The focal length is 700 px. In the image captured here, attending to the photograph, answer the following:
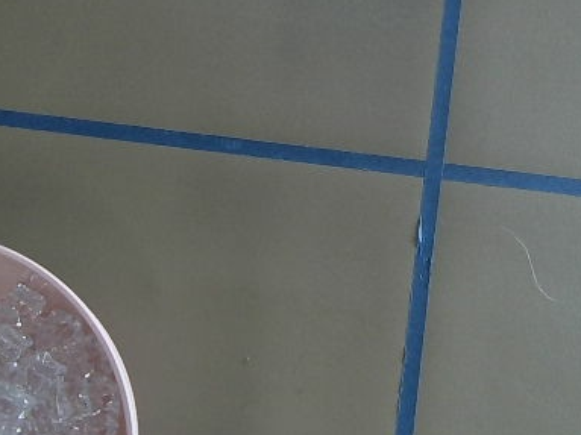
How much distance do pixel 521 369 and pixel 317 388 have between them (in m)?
0.118

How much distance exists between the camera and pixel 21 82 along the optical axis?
434 mm

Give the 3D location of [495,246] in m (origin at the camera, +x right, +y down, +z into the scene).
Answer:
(0.121, 0.017, 0.414)

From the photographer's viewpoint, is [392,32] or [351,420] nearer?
[351,420]

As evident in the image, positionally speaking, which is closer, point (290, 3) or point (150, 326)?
point (150, 326)

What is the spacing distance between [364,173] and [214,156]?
9.1 centimetres

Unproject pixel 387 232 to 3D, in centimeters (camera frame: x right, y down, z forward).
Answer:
(5.8, 0.9, 41.7)

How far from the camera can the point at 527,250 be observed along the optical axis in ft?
1.357

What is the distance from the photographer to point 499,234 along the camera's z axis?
41.5 centimetres

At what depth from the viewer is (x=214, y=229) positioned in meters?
0.418

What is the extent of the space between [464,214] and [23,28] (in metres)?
0.294

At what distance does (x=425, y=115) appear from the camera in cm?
42.6

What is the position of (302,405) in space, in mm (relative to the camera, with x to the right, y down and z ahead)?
(7, 109, 403)

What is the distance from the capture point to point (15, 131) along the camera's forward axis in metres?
0.429

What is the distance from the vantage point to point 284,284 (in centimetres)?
41.3

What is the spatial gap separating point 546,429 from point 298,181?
20.3cm

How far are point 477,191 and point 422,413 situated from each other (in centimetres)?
13.4

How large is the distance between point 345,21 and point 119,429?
27.3 centimetres

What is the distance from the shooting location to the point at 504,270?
0.412 m

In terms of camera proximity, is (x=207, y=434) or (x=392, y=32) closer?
(x=207, y=434)

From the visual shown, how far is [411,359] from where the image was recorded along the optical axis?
0.406 meters
